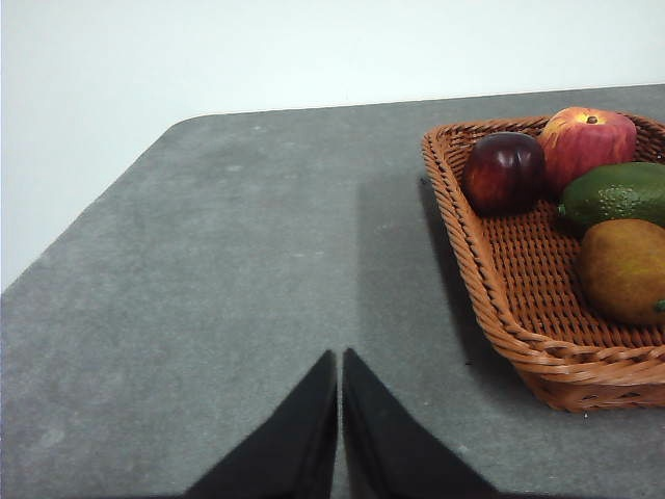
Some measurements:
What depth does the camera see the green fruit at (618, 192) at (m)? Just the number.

0.312

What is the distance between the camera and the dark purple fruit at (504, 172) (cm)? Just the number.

35.2

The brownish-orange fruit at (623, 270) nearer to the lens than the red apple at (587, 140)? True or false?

true

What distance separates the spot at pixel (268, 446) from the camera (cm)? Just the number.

7.9

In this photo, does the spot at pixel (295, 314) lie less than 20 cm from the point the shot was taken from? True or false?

false

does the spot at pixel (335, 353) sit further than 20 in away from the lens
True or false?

false

